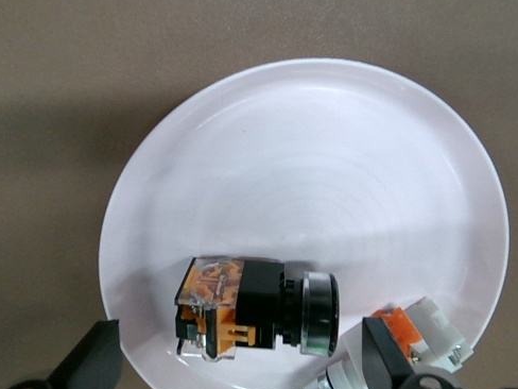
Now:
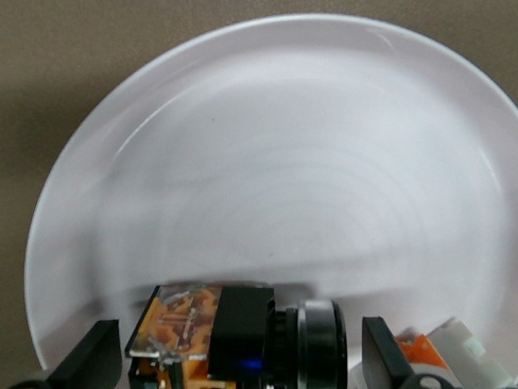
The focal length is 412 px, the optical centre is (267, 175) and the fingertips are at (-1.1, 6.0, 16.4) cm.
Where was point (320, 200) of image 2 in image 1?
[322, 196]
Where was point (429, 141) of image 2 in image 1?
[410, 155]
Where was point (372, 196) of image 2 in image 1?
[363, 194]
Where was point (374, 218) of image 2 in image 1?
[364, 212]
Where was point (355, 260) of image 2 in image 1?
[348, 245]
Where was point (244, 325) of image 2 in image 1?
[262, 287]
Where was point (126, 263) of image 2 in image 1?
[172, 238]
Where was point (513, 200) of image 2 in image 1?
[474, 203]
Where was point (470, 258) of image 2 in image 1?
[440, 248]
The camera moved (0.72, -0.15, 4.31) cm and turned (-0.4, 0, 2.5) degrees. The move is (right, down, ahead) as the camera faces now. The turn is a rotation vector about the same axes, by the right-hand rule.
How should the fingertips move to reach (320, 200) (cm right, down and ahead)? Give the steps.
Same point in image 1: (322, 196)
Lens distortion: small
Without the rotation = (322, 196) rotated by (0.4, 0, -2.5) degrees = (323, 191)
Shift in y = 191 − 200 = -9 px, too small to triangulate
Depth by eye ≈ 15.0 cm
Right of the camera = (x − centre x) × depth / focal length = (320 − 267) × 15.0 / 412 = 1.9 cm
Down from the camera = (y − centre y) × depth / focal length = (200 − 175) × 15.0 / 412 = 0.9 cm
From the fingertips = (right, down, depth) − fingertips = (1.9, 0.9, 15.0) − (-1.1, 6.0, 16.4) = (3.0, -5.1, -1.4) cm
Between the fingers? no
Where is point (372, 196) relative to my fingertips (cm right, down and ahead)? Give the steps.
Same point in image 1: (363, 194)
Lens distortion: small
Without the rotation = (363, 194) rotated by (0.4, 0, -2.5) degrees = (364, 187)
Shift in y = 187 − 196 = -9 px, too small to triangulate
Depth by eye ≈ 15.1 cm
Right of the camera = (x − centre x) × depth / focal length = (372 − 267) × 15.1 / 412 = 3.8 cm
Down from the camera = (y − centre y) × depth / focal length = (196 − 175) × 15.1 / 412 = 0.8 cm
From the fingertips = (right, down, depth) − fingertips = (3.8, 0.8, 15.1) − (-1.1, 6.0, 16.4) = (4.9, -5.2, -1.3) cm
Between the fingers? no
